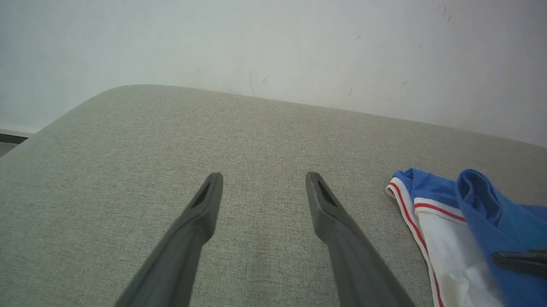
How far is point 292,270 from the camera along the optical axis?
0.551ft

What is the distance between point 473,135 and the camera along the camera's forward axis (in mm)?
413

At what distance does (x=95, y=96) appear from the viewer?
0.398 metres

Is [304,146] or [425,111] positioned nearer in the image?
[304,146]

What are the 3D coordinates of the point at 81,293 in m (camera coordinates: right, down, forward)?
(-0.139, 0.095, 0.143)

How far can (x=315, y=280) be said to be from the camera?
16.5 centimetres

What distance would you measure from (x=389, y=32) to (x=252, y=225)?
536 mm

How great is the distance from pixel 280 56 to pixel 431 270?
521 millimetres

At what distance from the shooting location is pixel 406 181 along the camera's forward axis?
0.750ft

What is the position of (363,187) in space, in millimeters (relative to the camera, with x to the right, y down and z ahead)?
(103, 28, 241)

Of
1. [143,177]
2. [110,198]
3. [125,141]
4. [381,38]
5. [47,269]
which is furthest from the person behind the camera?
[381,38]

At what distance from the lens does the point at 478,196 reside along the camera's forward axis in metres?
0.186

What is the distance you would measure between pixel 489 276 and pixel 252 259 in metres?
0.189

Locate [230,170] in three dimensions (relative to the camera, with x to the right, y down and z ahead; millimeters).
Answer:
(-50, 8, 239)

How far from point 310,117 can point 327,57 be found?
9.28 inches

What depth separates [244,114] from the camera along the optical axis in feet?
1.161

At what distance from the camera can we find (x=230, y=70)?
0.564m

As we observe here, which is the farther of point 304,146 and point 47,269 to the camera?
point 304,146

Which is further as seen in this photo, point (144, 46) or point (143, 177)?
point (144, 46)

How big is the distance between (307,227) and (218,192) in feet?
0.412

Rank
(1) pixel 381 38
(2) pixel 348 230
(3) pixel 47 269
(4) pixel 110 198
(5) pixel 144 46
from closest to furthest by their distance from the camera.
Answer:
(2) pixel 348 230 → (3) pixel 47 269 → (4) pixel 110 198 → (1) pixel 381 38 → (5) pixel 144 46

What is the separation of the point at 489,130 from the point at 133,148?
2.902ft

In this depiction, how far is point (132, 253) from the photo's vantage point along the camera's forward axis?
0.165 meters
